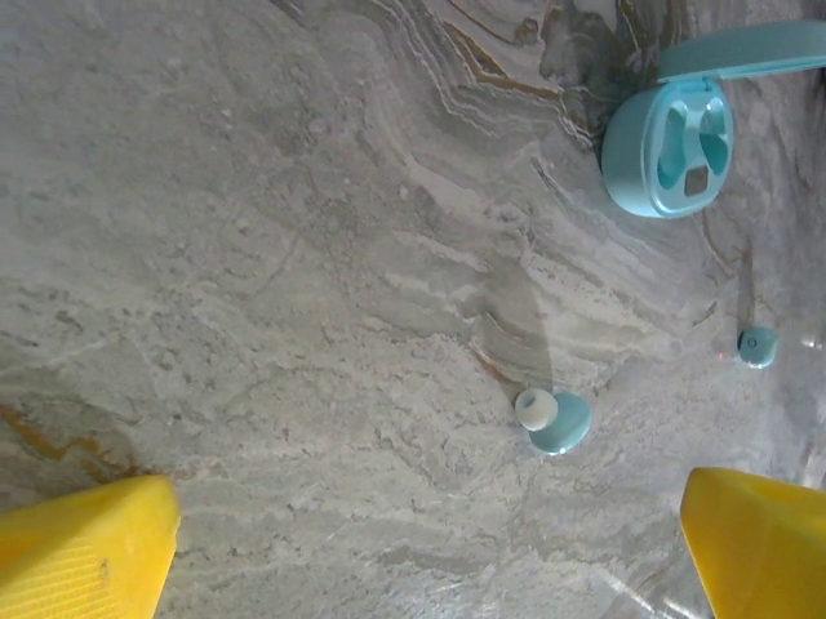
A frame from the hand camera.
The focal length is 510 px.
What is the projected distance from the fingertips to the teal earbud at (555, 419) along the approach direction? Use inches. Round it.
2
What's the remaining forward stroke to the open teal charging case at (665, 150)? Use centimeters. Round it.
9
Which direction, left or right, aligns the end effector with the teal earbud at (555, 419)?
right
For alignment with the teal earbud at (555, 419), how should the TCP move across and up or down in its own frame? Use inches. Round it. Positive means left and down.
(-2, 1)
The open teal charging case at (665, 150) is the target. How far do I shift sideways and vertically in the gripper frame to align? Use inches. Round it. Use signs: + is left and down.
(-3, -2)
